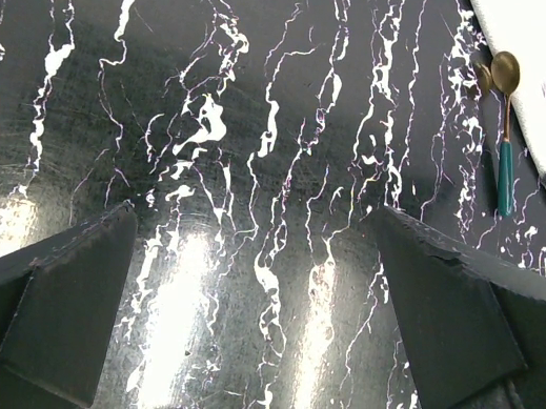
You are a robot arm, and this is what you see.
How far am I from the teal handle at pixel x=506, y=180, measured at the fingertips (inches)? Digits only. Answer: 16
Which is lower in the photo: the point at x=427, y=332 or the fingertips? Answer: the point at x=427, y=332
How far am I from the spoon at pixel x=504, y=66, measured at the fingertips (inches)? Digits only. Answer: 17
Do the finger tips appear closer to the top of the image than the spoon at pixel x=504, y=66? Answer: no
